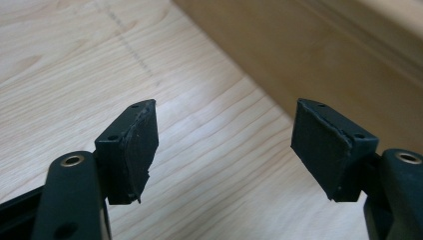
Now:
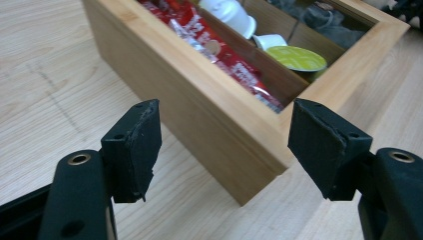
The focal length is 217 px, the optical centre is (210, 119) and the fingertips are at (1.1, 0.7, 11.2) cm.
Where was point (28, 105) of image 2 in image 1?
[97, 43]
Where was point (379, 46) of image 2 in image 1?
out of view
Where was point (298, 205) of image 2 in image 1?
out of view
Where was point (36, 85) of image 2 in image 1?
[104, 24]
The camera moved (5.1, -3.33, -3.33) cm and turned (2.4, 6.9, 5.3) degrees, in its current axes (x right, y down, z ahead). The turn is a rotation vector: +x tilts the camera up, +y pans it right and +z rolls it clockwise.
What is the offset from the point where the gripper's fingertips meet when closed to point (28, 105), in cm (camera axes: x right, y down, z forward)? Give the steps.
Match in image 1: (97, 43)
Lens distortion: small
With the camera's turn undone = (97, 43) rotated by (-2.4, -6.9, -5.3) degrees = (56, 60)
Disparity in y = 60 - 105 = -45 px
Pixels from centre = 60 - 119 = -59 px
Depth = (focal length * move down - pixels from centre * move ahead) / disparity = (217 * (-3.33) - (-59) * (-3.33)) / (-45) = (-722.61 - 196.47) / (-45) = -919.08 / (-45) = 20.4 cm
Right of the camera ≈ -17.4 cm
Down from the camera ≈ -1.3 cm
From the fingertips = (right, down, depth) - fingertips = (-17.4, -1.3, 20.4) - (1.1, 0.7, 11.2) = (-18.5, -2.0, 9.2) cm
Between the fingers? no
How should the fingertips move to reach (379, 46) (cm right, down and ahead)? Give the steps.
Match in image 1: out of view, so can't triangulate
Estimated depth ≈ 18.3 cm
Right of the camera ≈ 14.5 cm
Down from the camera ≈ -6.2 cm
From the fingertips = (right, down, depth) - fingertips = (14.5, -6.2, 18.3) - (1.1, 0.7, 11.2) = (13.4, -6.9, 7.1) cm
Between the fingers? no
